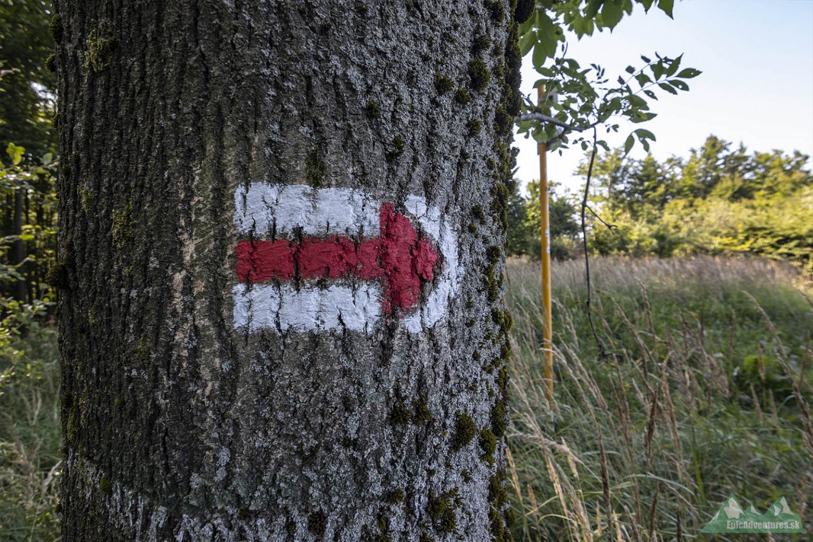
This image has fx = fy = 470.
Prompt: Which is more close to camera, the hiking trail marker or the leafy twig at <585, 241>?
Response: hiking trail marker

Prompt: From where this photo was taken, how far away is the spot at <345, 193>? (in inches) Just the number.
Response: 12.9

Prompt: Does the spot at <156, 173> sit beyond the 8 inches mark from the camera? (Y/N)
Response: Y

Prompt: Along the viewing direction, how far away is the spot at <343, 229>? (in inches) Just the number.
Response: 12.9

Prompt: does the spot at <79, 246> exceed 34 inches in distance from the camera
(Y/N)
Response: N

Prompt: How far do you reckon the leafy twig at <585, 241> is from the hiking trail marker at <340, 261>? (in inches) Just the number.
Response: 20.2

